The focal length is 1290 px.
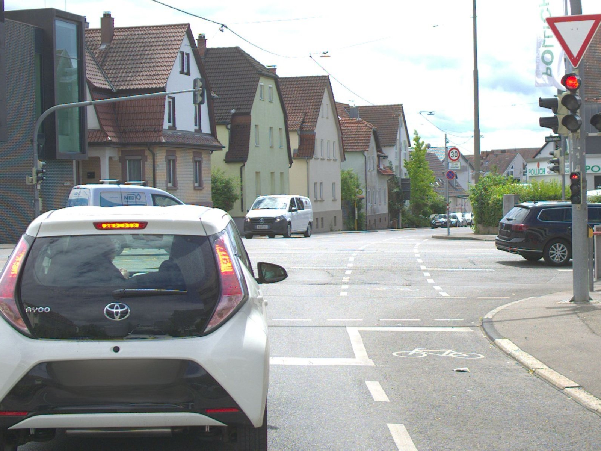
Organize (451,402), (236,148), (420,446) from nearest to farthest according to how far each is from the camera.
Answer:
(420,446), (451,402), (236,148)

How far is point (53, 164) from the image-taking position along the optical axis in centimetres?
4976

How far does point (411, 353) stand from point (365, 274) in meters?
13.4

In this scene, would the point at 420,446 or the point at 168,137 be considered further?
the point at 168,137

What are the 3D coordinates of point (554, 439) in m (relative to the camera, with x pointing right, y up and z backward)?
(1.67, -1.40, -8.47)

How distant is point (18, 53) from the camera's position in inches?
1995

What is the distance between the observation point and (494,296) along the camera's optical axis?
21133mm

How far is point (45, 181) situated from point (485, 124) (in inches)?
833

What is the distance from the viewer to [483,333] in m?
15.1

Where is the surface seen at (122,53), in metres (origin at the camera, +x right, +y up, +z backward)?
(-9.26, 8.90, -67.03)

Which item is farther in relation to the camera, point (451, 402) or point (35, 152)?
point (35, 152)

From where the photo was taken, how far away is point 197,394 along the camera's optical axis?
21.9 feet

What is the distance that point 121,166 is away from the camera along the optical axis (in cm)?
6450

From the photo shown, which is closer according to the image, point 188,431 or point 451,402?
point 188,431

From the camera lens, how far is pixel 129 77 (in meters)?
65.4

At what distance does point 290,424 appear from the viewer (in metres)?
8.89

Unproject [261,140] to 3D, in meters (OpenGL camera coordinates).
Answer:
(-2.34, 5.09, -77.95)

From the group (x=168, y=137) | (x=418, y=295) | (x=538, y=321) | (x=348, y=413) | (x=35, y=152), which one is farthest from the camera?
(x=168, y=137)

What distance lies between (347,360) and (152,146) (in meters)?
52.4

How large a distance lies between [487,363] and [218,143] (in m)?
57.7

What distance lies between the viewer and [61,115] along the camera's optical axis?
53.7 m

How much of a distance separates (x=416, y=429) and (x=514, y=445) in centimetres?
76

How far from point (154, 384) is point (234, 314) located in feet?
1.82
